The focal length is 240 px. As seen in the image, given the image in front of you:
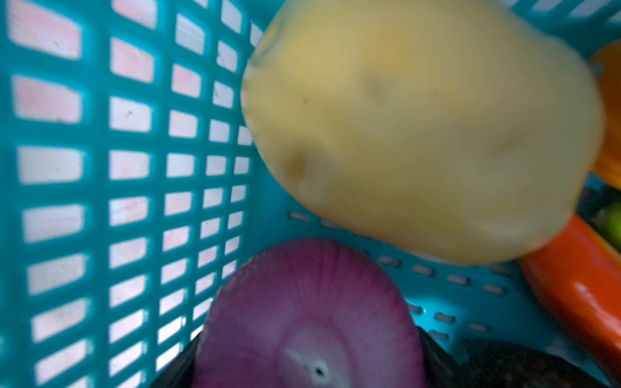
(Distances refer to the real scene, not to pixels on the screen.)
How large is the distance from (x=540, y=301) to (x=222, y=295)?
11.4 centimetres

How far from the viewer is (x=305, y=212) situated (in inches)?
4.36

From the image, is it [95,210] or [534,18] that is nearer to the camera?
[95,210]

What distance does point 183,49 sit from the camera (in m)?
0.065

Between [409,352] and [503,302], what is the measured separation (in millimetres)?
60

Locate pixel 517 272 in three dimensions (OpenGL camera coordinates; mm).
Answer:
(84, -30, -96)

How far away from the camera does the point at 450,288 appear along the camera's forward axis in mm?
103

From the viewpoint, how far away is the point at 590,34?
0.076 metres

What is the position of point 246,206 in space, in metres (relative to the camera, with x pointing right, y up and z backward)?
(-0.030, -0.006, -0.109)

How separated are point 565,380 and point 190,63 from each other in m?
0.149

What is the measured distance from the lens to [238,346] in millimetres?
63

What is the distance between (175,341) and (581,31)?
0.537 ft

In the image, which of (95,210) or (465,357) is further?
(465,357)

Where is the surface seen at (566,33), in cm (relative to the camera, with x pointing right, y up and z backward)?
(7.9, 4.7, -7.8)

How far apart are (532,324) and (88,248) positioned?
0.512 feet

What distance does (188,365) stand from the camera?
72 millimetres

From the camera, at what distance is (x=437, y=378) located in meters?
0.070

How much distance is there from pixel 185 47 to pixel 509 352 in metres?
0.149

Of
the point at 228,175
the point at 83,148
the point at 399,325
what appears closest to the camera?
the point at 83,148

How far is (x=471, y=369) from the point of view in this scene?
0.306 feet

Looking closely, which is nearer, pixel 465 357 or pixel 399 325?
pixel 399 325

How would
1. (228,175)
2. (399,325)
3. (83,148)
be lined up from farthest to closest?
(228,175) → (399,325) → (83,148)

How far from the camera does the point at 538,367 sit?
0.271ft
